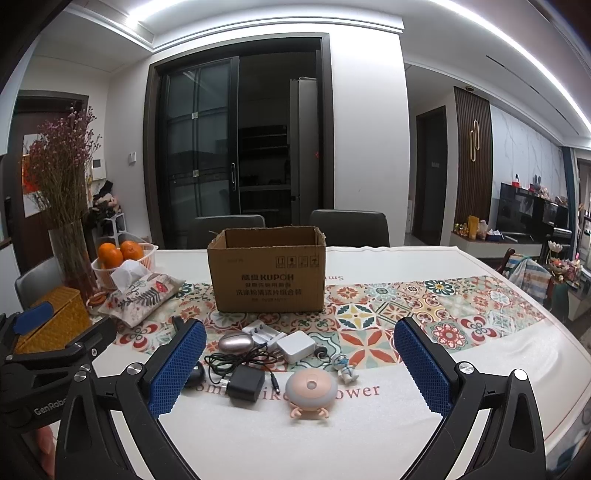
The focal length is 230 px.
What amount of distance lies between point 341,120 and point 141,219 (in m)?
1.835

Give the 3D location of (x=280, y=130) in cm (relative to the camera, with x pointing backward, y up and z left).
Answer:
(-321.7, 196.6, 29.9)

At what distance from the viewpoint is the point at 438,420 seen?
20.2 cm

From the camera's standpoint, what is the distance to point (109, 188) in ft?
4.951

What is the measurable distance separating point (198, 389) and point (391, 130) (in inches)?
70.38

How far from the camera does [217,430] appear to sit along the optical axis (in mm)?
214

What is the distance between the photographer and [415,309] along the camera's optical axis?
0.459m

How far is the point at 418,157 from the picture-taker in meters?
3.199

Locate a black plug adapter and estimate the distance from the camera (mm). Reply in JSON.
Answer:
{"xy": [245, 384], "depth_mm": 267}

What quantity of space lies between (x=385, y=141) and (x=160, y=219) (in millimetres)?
1969

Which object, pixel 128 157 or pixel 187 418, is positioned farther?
pixel 128 157

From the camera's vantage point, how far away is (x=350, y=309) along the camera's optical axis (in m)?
0.479

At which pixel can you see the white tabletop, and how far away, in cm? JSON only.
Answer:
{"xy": [406, 425], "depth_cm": 21.1}

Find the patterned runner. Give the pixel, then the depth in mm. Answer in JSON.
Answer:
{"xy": [424, 314], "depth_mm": 441}

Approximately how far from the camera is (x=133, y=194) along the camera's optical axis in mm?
1574

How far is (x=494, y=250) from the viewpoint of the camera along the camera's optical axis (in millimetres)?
2043

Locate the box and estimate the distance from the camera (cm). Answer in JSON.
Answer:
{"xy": [266, 270], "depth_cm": 42.8}

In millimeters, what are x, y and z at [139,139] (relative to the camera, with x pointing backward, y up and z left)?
(-1405, 986, 1361)

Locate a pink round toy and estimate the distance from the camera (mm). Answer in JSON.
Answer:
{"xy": [310, 393], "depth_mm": 251}

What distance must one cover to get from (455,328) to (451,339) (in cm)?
4.4

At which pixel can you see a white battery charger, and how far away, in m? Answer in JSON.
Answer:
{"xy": [264, 330], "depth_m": 0.410}

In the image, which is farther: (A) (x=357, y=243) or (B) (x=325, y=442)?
(A) (x=357, y=243)

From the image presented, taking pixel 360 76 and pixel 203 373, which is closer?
pixel 203 373
